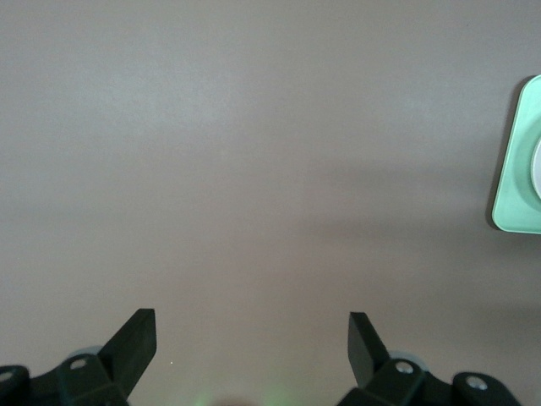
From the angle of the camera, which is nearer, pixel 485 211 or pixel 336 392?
pixel 485 211

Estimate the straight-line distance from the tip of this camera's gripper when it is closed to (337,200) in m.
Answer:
0.440

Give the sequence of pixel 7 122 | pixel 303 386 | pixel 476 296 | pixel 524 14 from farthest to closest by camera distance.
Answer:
pixel 303 386 > pixel 476 296 > pixel 7 122 > pixel 524 14

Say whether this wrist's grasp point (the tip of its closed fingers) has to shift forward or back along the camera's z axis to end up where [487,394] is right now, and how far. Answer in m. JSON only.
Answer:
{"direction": "back", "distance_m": 0.072}

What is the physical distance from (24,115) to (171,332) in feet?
1.537

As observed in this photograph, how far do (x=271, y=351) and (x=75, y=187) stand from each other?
47.9cm

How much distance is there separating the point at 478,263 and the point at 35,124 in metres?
0.826

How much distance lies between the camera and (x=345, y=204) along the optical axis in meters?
0.581

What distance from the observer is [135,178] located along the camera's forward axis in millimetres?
574

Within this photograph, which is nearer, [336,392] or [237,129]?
[237,129]

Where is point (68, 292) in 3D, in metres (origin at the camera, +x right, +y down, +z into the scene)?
(-0.392, 0.164, 0.623)

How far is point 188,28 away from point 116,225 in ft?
1.182

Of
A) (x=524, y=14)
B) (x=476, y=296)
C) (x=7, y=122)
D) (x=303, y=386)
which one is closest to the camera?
(x=524, y=14)

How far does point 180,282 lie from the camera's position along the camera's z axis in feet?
2.022

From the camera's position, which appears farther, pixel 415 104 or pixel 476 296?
pixel 476 296

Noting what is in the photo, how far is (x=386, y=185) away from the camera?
0.574 m

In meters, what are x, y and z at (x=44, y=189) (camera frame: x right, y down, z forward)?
(-0.408, -0.031, 0.579)

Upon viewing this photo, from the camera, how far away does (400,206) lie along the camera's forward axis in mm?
582

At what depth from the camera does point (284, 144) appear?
559mm

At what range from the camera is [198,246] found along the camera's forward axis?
0.601 metres

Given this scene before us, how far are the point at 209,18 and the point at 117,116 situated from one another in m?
0.222

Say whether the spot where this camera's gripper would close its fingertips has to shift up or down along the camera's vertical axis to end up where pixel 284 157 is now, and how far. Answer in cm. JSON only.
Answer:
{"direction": "up", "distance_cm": 14.6}

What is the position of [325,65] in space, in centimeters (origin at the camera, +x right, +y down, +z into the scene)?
(8.5, -23.0, 53.2)

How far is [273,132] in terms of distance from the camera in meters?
0.555

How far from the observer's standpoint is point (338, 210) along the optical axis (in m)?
0.584

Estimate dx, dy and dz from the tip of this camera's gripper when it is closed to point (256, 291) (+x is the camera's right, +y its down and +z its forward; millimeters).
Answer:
(-21, 98, 455)

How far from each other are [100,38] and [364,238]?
0.560 meters
